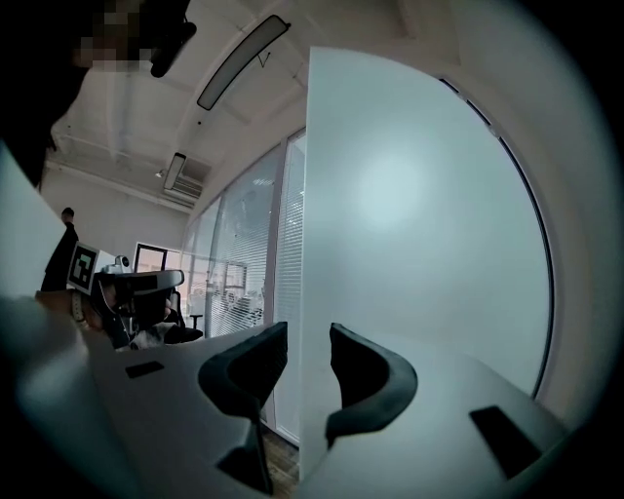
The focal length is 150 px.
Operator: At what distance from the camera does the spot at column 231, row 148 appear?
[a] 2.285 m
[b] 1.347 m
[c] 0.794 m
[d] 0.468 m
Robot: a
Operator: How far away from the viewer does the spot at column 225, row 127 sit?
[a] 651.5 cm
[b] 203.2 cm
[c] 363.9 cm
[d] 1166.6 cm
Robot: b
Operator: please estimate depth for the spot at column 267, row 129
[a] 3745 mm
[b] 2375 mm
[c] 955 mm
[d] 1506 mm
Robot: d
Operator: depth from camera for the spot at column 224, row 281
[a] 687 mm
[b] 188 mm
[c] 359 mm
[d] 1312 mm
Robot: d
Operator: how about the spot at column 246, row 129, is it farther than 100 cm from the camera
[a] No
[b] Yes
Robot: b
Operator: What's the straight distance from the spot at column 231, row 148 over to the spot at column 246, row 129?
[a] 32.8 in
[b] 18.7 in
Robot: b
